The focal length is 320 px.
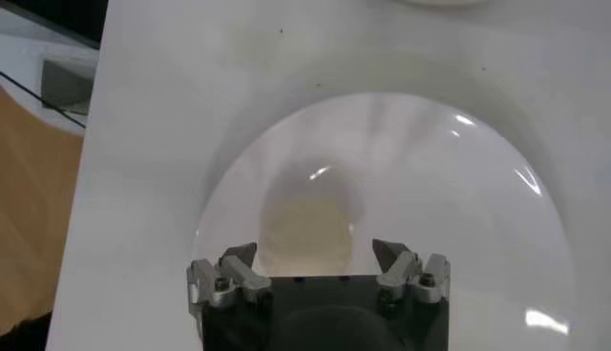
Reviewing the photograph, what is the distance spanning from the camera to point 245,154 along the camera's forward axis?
0.860 feet

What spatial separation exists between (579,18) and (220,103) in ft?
1.137

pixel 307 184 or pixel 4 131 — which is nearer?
pixel 307 184

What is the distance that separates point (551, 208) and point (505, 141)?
0.243 ft

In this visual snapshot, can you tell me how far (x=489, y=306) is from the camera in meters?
0.277

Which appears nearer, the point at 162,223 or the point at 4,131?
the point at 162,223

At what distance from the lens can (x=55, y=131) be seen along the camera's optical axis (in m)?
1.017

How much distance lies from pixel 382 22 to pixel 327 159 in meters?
0.139

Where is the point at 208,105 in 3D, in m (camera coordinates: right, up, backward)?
(-0.090, 0.069, -0.286)

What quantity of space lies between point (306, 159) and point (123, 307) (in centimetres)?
21.3

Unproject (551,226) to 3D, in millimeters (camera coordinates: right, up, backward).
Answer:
(216, -40, -277)

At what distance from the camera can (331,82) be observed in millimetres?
288

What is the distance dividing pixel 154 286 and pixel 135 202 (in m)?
0.078

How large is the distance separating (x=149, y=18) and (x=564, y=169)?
16.14 inches

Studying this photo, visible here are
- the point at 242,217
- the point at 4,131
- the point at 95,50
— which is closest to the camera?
the point at 242,217

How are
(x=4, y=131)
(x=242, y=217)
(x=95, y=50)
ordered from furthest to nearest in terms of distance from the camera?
(x=4, y=131)
(x=95, y=50)
(x=242, y=217)

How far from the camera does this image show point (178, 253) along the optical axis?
0.930 feet

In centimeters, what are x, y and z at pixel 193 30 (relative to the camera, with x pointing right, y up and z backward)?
(-10.5, 13.7, -28.6)

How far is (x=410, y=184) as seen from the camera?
27.9cm

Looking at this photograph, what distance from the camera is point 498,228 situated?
277mm

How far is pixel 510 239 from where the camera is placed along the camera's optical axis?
0.277m

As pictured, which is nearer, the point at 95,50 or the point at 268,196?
the point at 268,196

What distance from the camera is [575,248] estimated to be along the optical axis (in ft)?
0.953
